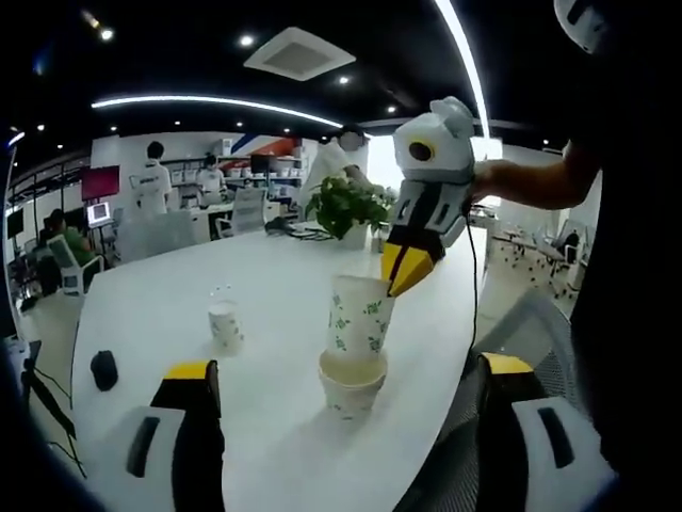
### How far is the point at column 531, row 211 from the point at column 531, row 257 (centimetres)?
121cm

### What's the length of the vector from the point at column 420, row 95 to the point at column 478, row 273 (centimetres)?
443cm

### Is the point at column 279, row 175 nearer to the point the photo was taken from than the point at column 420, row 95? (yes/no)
no

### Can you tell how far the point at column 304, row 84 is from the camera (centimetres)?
326cm

